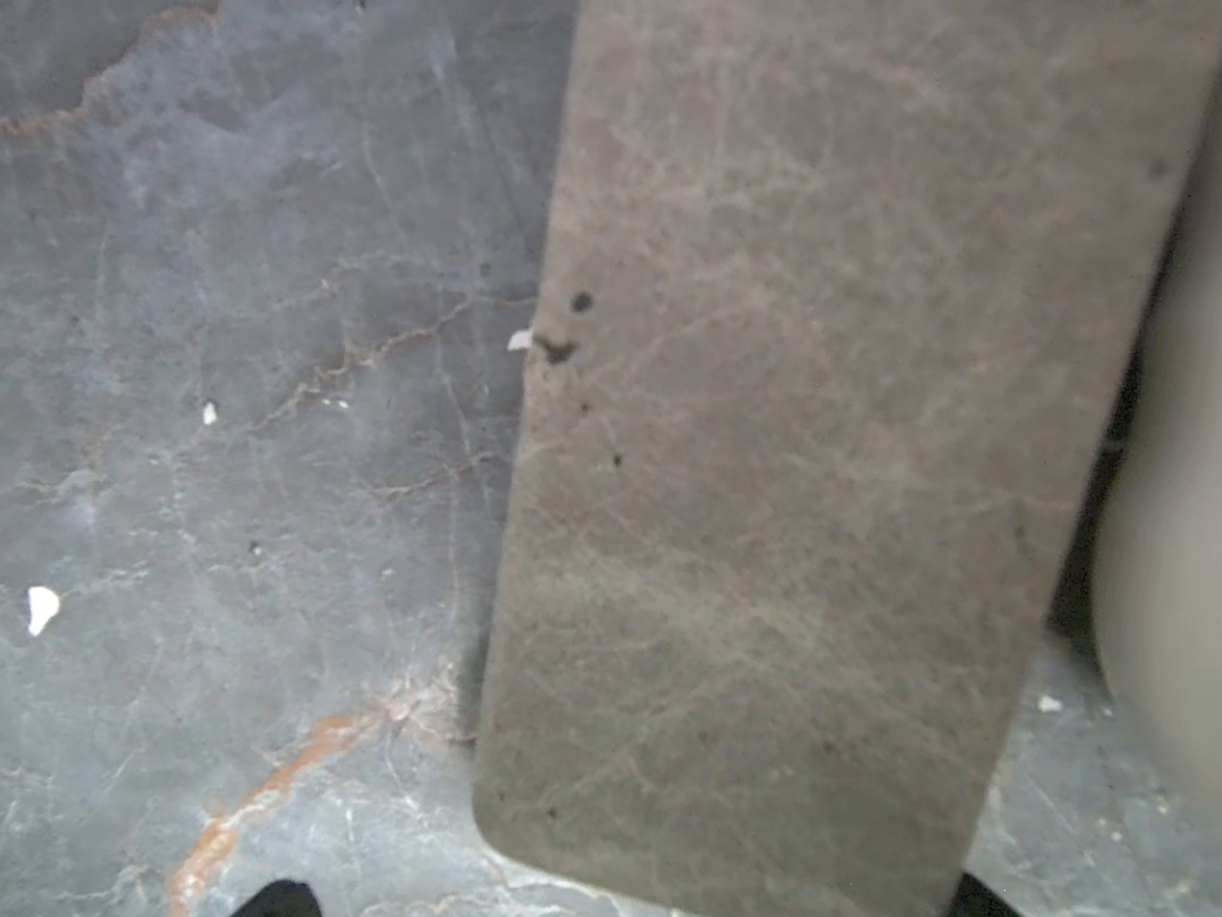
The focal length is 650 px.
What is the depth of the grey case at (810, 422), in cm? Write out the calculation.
Real size ~ 6.4 cm
Endpoints: (524, 379), (1091, 465)
Size in pixels = sqrt((1091 - 524)**2 + (465 - 379)**2) = 573 px
Depth = focal length * real size / size in pixels = 650 * 6.4 / 573 = 7.3 cm
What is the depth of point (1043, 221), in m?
0.07
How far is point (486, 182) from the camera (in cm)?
10.6
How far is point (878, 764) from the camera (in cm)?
7.9
